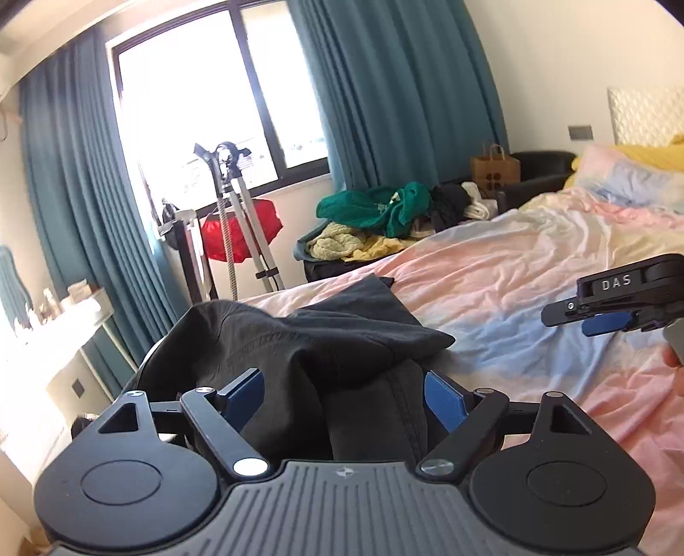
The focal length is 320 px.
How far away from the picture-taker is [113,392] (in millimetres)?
1625

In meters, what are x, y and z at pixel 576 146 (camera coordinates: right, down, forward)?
(1.334, -0.878, 1.341)

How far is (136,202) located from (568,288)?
75.57 inches

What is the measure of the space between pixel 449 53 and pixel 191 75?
5.649 ft

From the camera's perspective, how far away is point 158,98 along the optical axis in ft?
5.018

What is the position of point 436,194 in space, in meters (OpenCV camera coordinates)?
(0.456, -0.525, 1.523)

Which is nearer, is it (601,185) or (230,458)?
(230,458)

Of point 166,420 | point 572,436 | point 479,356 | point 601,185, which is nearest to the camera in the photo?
point 572,436

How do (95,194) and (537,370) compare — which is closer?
(537,370)

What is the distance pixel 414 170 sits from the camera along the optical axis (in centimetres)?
180.6

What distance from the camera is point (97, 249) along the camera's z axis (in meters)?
1.481

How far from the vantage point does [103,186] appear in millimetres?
1371

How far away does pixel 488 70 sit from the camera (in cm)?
167.9

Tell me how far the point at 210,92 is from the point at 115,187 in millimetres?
843

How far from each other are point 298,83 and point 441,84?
916 millimetres

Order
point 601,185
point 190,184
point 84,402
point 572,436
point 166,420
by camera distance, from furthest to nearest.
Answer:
point 190,184
point 84,402
point 601,185
point 166,420
point 572,436

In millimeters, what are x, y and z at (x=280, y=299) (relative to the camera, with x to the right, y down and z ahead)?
(-126, 2, 603)

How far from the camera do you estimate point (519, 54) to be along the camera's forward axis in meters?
1.358

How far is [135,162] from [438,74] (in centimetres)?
199.1

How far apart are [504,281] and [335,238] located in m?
1.144

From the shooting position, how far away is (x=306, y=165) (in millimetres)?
1811

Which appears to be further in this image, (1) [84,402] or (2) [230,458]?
(1) [84,402]

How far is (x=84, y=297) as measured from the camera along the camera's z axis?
1328 millimetres
